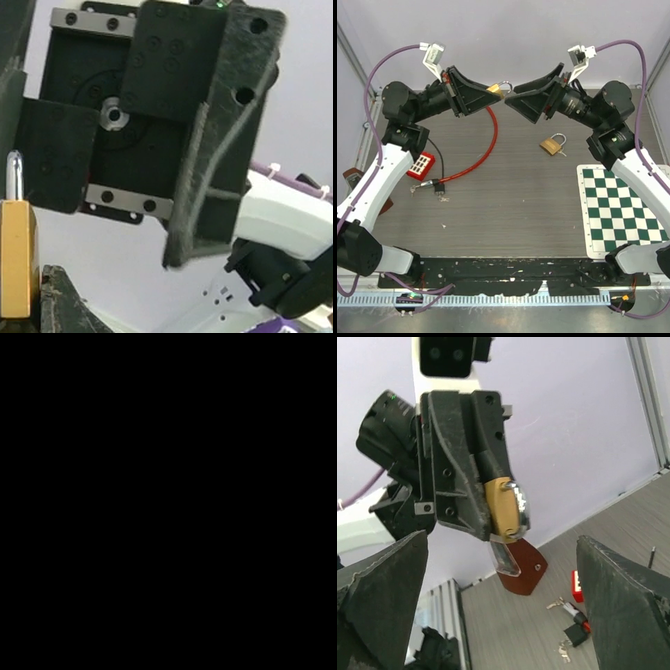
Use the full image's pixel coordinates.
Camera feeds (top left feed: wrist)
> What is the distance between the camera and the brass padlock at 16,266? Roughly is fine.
approximately 12 centimeters
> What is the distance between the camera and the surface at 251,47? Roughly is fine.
approximately 22 centimeters
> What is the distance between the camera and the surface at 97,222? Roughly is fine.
approximately 89 centimeters
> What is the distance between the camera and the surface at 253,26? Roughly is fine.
approximately 23 centimeters
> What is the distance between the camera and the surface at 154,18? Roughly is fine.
approximately 24 centimeters
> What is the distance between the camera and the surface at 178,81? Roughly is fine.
approximately 24 centimeters
